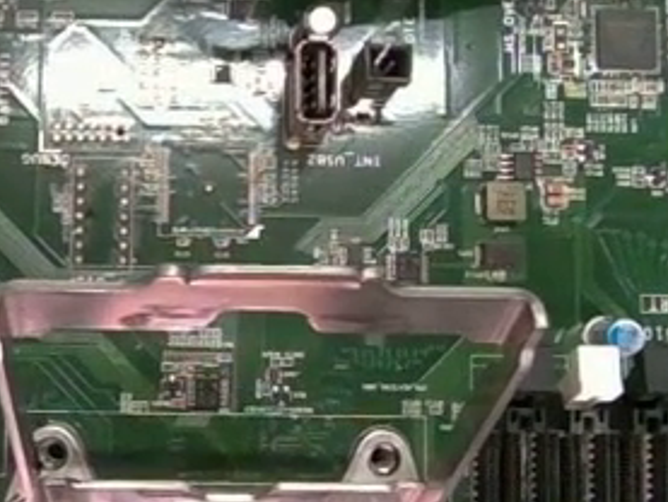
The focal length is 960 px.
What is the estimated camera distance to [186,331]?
0.533 ft

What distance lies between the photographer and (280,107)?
172 millimetres

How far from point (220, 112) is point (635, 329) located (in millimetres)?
79

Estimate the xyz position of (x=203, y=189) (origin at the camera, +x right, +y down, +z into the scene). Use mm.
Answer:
(-23, -11, 167)

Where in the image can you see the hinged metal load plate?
(116, 305)

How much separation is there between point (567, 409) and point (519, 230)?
0.034 metres

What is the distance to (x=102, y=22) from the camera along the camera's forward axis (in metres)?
0.167

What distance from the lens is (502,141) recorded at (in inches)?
7.03

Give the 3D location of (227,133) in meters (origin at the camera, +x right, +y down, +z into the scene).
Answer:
(-0.019, -0.020, 0.169)

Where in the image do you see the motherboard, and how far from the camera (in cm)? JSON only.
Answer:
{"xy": [116, 187], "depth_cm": 16.4}

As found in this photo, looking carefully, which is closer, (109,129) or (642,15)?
(109,129)

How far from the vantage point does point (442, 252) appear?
174 mm

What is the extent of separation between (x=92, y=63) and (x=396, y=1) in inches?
2.19

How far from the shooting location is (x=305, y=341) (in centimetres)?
16.6

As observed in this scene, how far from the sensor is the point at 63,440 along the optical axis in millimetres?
154

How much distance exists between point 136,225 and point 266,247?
0.075 feet

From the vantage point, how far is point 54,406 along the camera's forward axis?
0.156 metres
